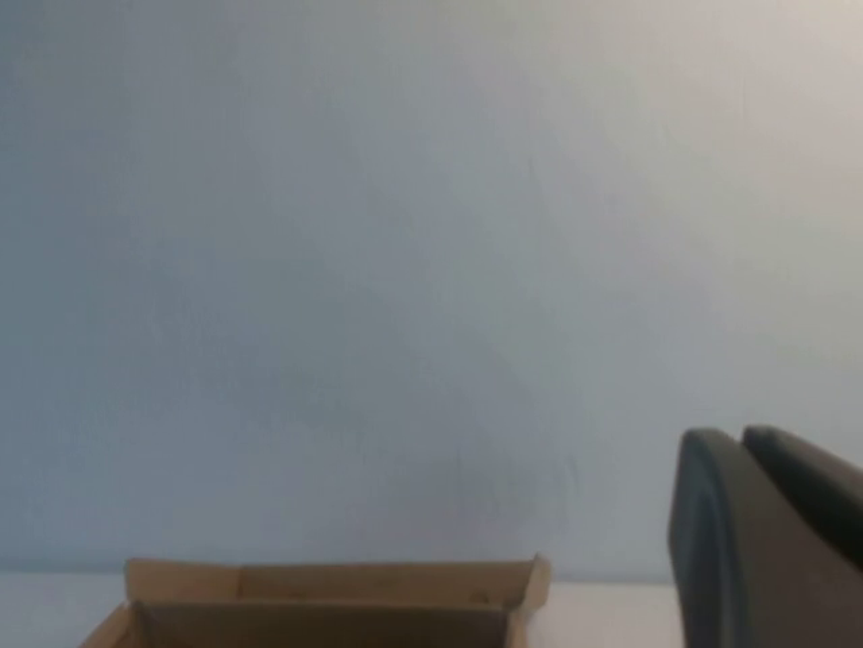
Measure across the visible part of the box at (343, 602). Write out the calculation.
Physical size ≈ 37.4 cm
Opposite edges: (127, 602), (544, 602)
Size in pixels = 544 − 127 = 417 px
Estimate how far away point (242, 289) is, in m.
0.797
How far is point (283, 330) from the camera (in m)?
0.804
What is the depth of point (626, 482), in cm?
79.1
